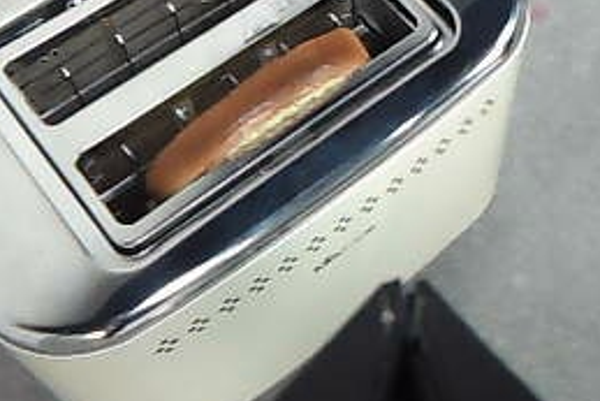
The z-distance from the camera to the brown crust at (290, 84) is 401 mm.
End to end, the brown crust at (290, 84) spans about 102 mm.
